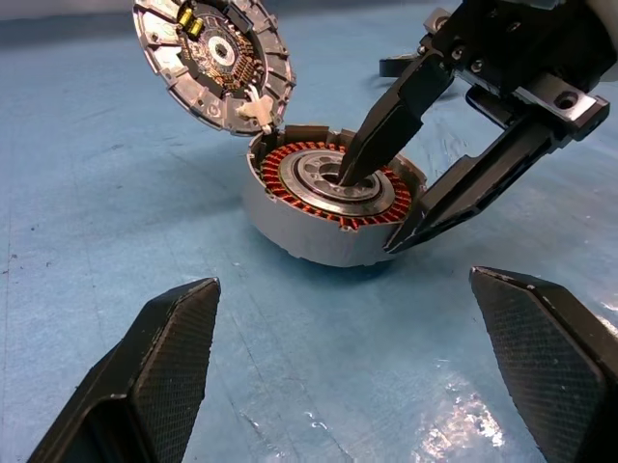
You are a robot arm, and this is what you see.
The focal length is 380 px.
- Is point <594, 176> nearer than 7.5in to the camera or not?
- no
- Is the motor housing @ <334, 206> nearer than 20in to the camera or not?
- yes
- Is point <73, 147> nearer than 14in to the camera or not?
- yes
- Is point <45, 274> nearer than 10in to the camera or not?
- yes
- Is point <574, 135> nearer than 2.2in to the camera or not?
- no
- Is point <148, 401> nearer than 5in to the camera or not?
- yes
